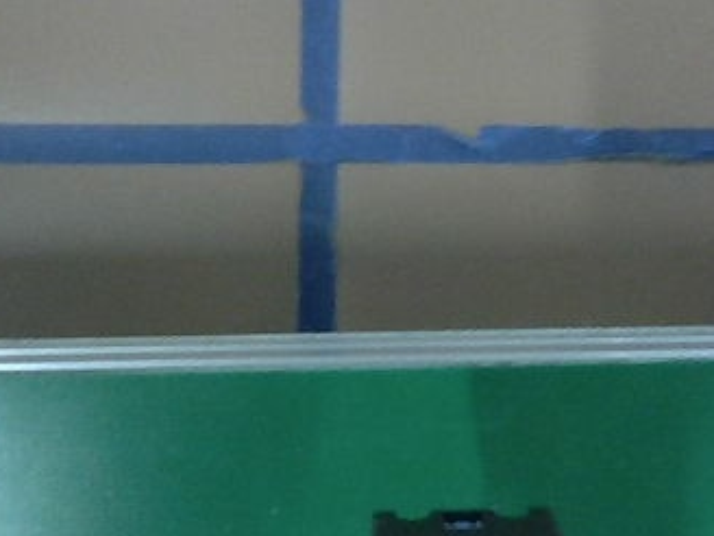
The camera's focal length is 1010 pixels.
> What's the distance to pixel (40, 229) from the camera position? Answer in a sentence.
Pixel (40, 229) sits about 0.268 meters away.
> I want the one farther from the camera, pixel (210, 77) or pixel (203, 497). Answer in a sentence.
That would be pixel (210, 77).
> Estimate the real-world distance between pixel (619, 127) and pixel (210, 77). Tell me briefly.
0.108 meters or so.
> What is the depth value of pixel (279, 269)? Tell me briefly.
0.270 meters from the camera.
